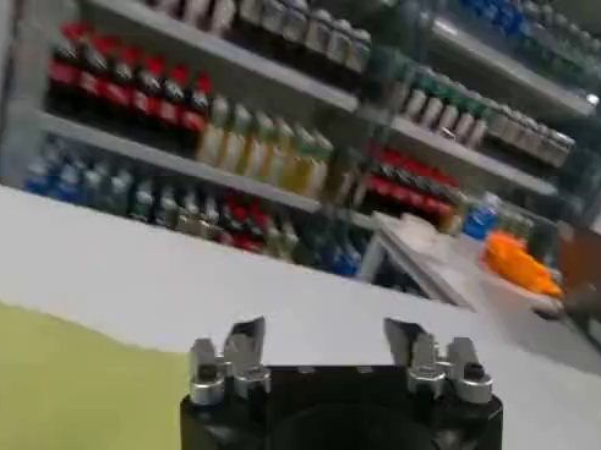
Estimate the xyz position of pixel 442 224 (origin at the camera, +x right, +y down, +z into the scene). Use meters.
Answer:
(0.567, -0.002, 1.608)

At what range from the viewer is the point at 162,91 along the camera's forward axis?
1181 mm

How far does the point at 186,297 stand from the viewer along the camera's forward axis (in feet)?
1.439

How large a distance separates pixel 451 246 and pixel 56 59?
1268mm

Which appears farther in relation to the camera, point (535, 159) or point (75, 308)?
point (535, 159)

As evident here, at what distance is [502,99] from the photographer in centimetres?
168.5

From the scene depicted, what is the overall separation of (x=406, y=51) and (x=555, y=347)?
87.0cm

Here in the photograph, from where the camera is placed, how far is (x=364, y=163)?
127.4 centimetres

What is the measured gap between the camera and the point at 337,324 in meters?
0.512

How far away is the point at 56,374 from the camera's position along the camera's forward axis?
10.82 inches

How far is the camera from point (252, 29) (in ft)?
4.015

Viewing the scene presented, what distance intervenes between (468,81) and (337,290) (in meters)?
1.352

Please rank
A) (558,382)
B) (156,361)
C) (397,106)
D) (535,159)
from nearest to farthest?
(156,361) < (558,382) < (397,106) < (535,159)

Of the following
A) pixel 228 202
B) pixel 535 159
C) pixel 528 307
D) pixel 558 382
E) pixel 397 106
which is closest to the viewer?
pixel 558 382

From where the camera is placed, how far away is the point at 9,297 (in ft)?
1.108

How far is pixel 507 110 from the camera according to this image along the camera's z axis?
60.04 inches

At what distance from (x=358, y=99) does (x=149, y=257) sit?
41.01 inches

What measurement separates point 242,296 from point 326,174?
0.972m

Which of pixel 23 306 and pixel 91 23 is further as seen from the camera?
pixel 91 23

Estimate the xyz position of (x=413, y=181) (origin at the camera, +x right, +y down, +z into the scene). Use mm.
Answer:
(421, -162, 1509)

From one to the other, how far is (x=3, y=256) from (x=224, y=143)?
0.933 meters

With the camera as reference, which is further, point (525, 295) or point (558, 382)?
point (525, 295)

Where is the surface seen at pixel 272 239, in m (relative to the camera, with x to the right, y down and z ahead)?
(-0.097, 0.049, 1.394)
